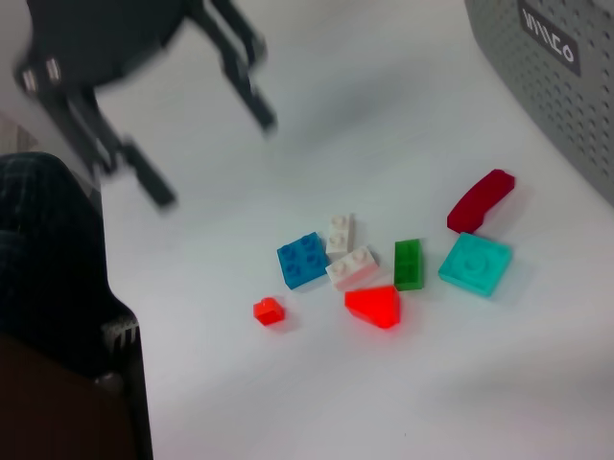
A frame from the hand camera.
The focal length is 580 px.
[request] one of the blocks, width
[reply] 2.2cm
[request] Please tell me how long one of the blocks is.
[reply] 3.3cm
